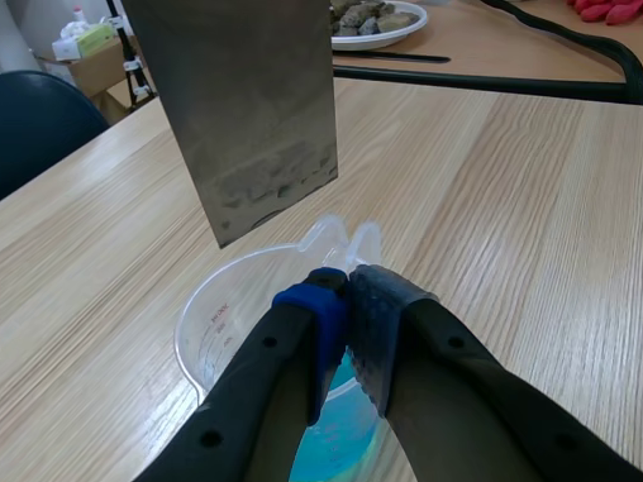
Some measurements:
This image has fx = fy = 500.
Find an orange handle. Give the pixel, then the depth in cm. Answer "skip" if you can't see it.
skip

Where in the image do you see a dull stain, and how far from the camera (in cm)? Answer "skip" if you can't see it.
(x=274, y=182), 14.6 cm

